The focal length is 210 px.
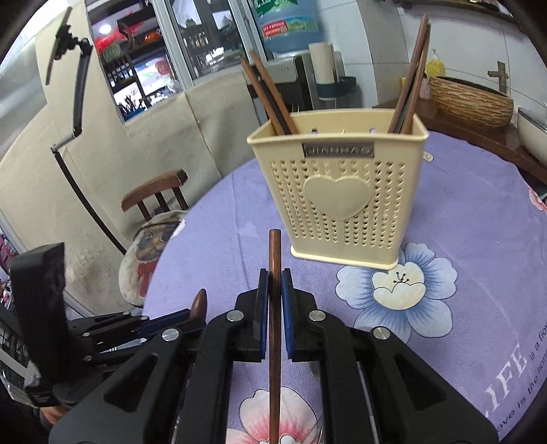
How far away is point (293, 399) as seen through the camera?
13.6 centimetres

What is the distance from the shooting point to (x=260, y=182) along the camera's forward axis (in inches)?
16.27

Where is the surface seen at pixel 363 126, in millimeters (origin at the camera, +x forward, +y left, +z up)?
(176, -87, 92)

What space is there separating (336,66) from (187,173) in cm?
80.6

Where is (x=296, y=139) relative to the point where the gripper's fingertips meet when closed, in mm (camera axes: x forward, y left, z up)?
(16, -16, 95)

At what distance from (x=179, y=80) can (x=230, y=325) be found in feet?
3.397

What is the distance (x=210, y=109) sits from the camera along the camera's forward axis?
0.849m

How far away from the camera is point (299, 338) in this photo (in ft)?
0.223

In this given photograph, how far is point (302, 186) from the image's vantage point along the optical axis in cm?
17.8

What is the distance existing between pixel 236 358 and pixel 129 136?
0.978 m

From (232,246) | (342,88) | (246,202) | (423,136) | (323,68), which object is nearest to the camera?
(423,136)

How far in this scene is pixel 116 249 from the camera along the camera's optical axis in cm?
87.1

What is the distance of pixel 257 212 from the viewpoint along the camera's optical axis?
0.346 metres

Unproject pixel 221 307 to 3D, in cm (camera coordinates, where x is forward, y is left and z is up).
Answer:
(23.0, 6.1, -10.4)

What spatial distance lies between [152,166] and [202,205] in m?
0.615

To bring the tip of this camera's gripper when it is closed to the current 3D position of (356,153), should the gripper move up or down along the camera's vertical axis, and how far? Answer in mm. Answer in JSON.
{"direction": "up", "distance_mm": 83}

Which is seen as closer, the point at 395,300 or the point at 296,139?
the point at 296,139

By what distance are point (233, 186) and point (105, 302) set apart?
3.877ft

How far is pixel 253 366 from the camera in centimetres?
17.0

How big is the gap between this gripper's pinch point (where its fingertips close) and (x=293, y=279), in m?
0.114

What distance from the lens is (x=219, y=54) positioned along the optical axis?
0.800m

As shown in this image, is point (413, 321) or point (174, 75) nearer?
point (413, 321)

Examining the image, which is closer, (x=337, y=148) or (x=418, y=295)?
(x=337, y=148)

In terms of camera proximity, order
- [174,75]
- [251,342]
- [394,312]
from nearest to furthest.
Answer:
[251,342] < [394,312] < [174,75]

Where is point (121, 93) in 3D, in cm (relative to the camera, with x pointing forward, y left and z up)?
(70.4, 76.1, 63.8)

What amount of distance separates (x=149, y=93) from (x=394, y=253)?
1.165 meters

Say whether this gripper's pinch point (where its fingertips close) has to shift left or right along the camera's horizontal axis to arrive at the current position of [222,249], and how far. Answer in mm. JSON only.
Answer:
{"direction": "left", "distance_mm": 76}
